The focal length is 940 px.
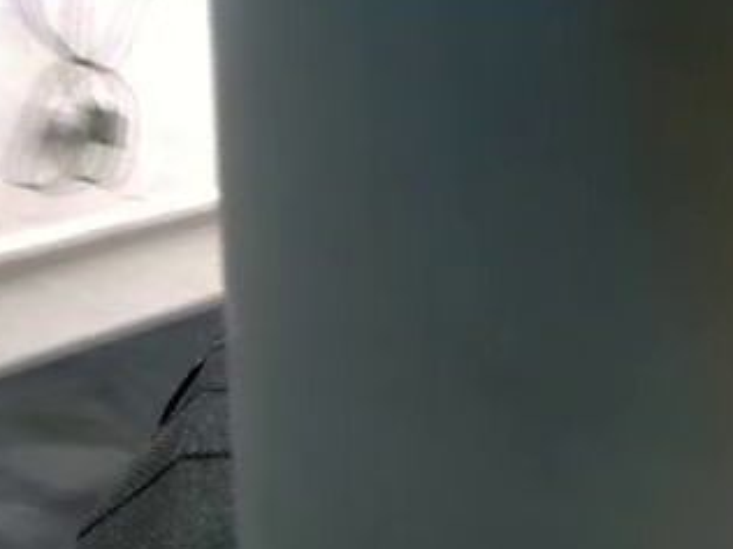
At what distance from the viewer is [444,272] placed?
4.8 centimetres

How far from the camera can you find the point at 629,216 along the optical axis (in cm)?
4.4

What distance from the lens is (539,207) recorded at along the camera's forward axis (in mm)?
45

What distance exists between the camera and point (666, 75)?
0.041 metres

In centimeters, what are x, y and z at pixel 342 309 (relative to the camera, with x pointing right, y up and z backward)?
(-0.1, -0.2, -5.1)

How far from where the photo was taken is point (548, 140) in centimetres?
4.3

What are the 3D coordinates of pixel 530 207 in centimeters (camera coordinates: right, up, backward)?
(0.8, 0.3, -4.5)

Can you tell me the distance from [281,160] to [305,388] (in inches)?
0.54

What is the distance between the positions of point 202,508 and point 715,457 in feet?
0.119

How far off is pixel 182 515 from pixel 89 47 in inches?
33.55

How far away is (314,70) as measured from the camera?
4.6cm

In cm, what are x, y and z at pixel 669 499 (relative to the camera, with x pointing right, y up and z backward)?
(1.6, -1.2, -5.1)

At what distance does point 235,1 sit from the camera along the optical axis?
48 mm

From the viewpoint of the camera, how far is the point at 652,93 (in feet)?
0.135

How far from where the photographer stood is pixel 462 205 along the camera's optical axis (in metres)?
0.046
